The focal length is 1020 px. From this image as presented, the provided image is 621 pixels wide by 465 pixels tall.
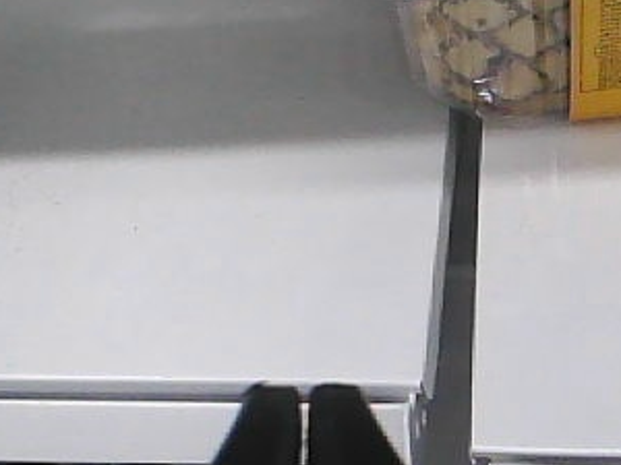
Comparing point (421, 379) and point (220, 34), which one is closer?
point (421, 379)

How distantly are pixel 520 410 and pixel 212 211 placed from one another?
163mm

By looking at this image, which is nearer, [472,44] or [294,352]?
[294,352]

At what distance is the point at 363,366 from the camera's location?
346mm

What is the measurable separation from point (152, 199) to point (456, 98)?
13.7 centimetres

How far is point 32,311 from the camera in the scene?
402 mm

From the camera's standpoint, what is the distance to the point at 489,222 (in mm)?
385

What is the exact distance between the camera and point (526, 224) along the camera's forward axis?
380 millimetres

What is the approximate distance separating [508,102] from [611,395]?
0.148 metres

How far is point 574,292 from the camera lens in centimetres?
35.1

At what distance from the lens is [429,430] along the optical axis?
34.3cm

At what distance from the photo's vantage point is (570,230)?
14.69 inches

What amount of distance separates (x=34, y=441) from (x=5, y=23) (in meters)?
0.304

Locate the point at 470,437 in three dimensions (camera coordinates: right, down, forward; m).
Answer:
(0.052, 0.067, 0.333)

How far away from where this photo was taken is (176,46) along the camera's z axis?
1.753 feet

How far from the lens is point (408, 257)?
0.381 meters

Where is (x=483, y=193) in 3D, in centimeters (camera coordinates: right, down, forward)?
(6.8, -1.5, 39.9)

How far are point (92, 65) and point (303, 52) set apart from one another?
11.8 cm

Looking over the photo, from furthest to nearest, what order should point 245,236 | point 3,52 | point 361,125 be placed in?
point 3,52 > point 361,125 > point 245,236

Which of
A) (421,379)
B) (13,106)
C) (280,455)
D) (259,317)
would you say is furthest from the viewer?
(13,106)

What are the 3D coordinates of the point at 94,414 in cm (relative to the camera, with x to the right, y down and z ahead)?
(-7.7, 6.6, 36.7)

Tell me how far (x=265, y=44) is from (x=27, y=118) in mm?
126

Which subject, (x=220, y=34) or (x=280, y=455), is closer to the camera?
(x=280, y=455)
